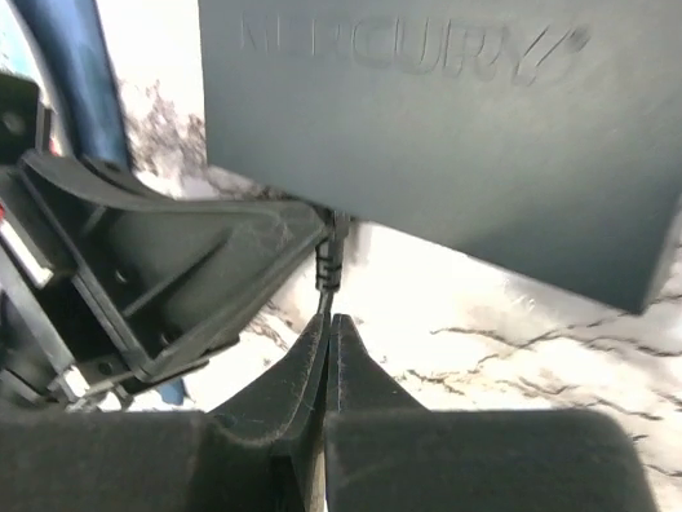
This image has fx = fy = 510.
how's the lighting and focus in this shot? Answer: bright, a bit soft and blurry
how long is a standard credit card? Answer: about 8.6 cm
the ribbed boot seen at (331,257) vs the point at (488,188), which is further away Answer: ribbed boot seen at (331,257)
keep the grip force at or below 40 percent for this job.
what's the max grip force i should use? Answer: keep it at 40 percent or less.
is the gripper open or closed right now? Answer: it looks mostly closed, with the fingertips near each other.
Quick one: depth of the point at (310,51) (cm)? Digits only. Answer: 14.6
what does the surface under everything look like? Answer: white marble with dark veins
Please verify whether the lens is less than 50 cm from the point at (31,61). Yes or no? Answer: Yes
